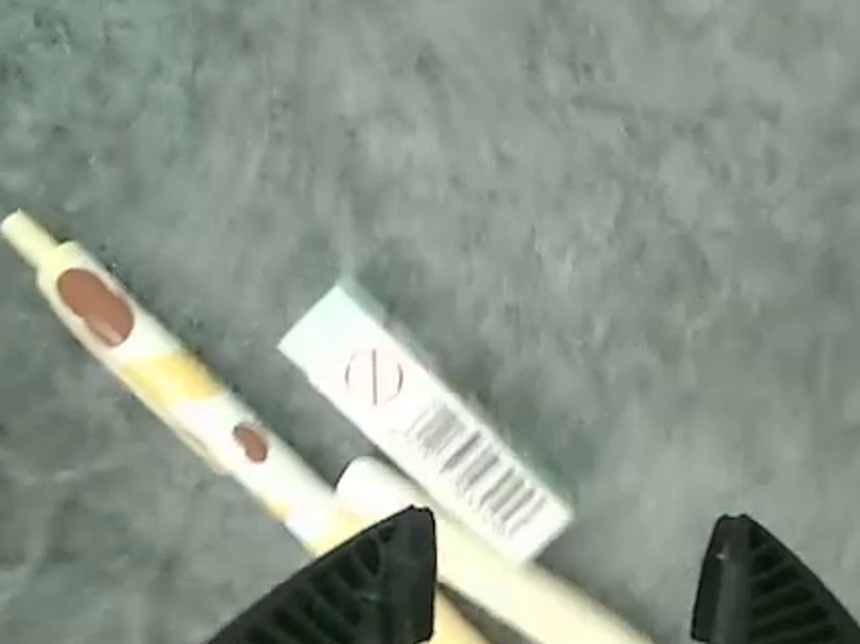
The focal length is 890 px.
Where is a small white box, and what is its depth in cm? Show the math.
Position in the image: (428, 425)
Opposite edges: (311, 311), (543, 548)
Apparent size = sqrt((543 - 311)^2 + (548 - 311)^2) = 332 px
Physical size: about 6.4 cm
Distance from the camera = focal length * physical size / apparent size = 890 * 6.4 / 332 = 17.2 cm
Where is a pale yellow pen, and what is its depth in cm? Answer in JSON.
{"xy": [522, 601], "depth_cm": 17.6}
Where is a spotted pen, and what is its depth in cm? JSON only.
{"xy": [184, 376], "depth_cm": 16.5}
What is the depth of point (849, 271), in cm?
17.2
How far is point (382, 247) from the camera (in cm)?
16.9
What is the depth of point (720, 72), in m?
0.165
